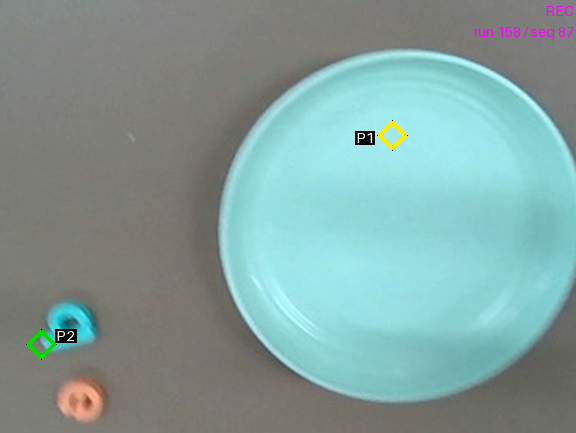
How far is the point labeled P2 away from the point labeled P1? 0.245 m
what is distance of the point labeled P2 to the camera 0.441 m
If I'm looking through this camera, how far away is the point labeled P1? 0.402 m
